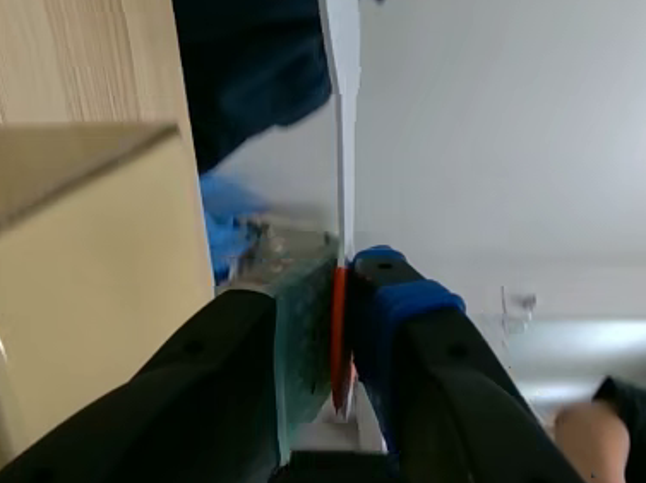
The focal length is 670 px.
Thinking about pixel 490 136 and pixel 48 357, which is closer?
pixel 48 357

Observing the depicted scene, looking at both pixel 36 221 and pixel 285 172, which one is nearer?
pixel 36 221

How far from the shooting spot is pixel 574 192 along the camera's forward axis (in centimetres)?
189.2

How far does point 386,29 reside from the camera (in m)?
1.326

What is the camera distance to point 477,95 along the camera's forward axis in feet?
4.917

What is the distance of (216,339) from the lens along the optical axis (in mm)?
91

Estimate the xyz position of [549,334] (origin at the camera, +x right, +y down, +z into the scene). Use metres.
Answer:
(0.869, 0.360, 2.496)

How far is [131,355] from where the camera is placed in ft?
0.564

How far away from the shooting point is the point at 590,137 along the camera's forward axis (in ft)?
5.291

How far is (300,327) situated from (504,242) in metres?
2.256

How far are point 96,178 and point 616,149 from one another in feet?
5.618

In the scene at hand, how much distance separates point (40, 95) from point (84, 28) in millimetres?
54

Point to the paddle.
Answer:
[304,348]

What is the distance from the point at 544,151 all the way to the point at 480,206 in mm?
373

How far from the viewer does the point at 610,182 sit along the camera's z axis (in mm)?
1813

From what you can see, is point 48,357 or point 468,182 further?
point 468,182

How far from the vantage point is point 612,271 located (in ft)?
7.883

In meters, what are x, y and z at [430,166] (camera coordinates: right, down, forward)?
(0.297, -0.204, 1.827)
